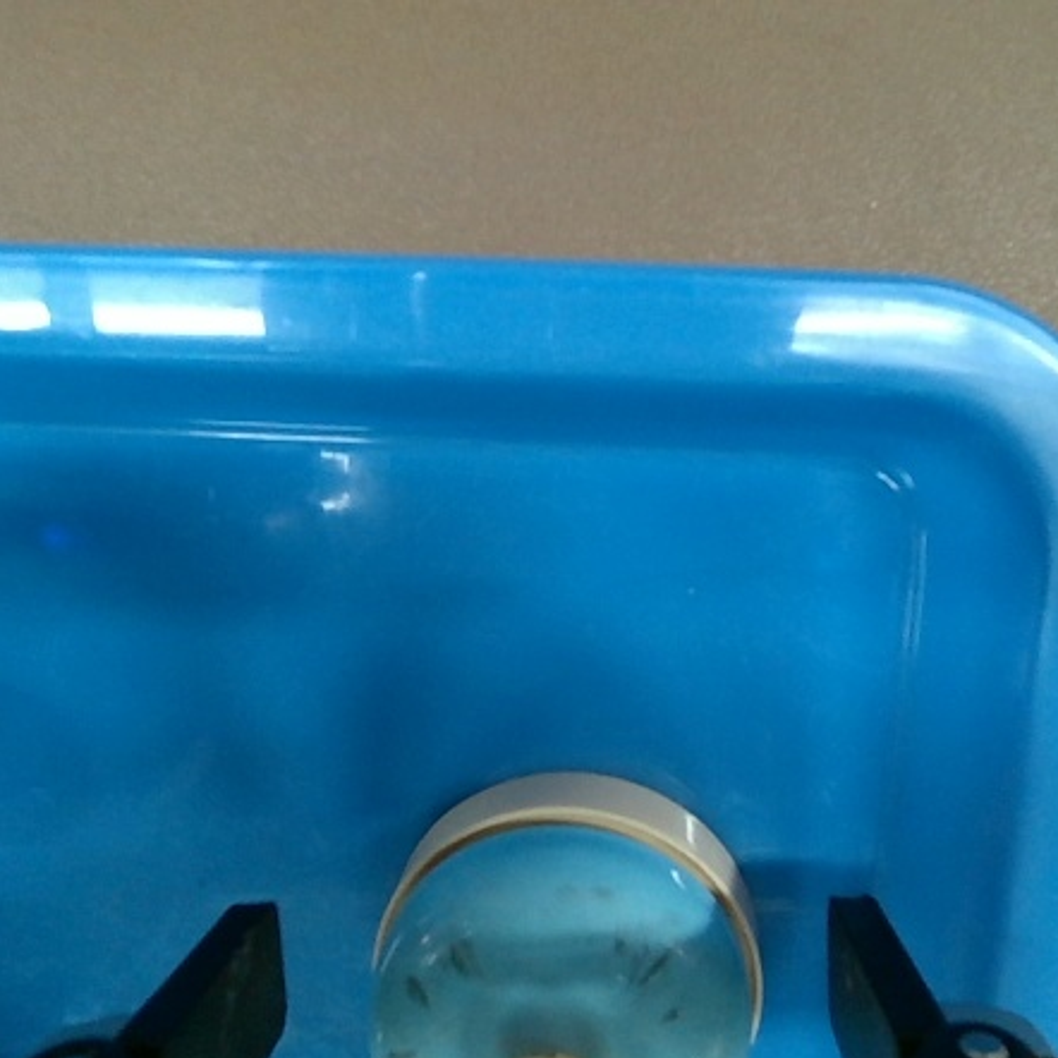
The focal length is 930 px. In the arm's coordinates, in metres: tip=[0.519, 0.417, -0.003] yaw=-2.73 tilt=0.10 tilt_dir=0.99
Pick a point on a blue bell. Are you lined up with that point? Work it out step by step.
Blue bell: pixel (566, 956)
Spot straight below the gripper: (555, 915)
Gap right in the image ~ 0.006 m
Gap up in the image ~ 0.015 m, after correcting for the viewing angle (in raw pixels, the point is below the landing spot)
Image right, in the arm's axes = (cos(yaw), sin(yaw)) = (cos(-2.73), sin(-2.73)) = (-0.916, -0.400)
Image up, in the arm's axes = (-sin(yaw), cos(yaw)) = (0.400, -0.916)
Move = gap right * image right + gap up * image up = 0.006 * (-0.916, -0.400) + 0.015 * (0.400, -0.916) = (0.001, -0.016) m
Goal = tip + move = (0.519, 0.417) + (0.001, -0.016) = (0.520, 0.401) m
Length of the move = sqrt(0.001**2 + (-0.016)**2) = 0.016 m
Lined up (within 0.02 m)? 0.016 < 0.02, so yes
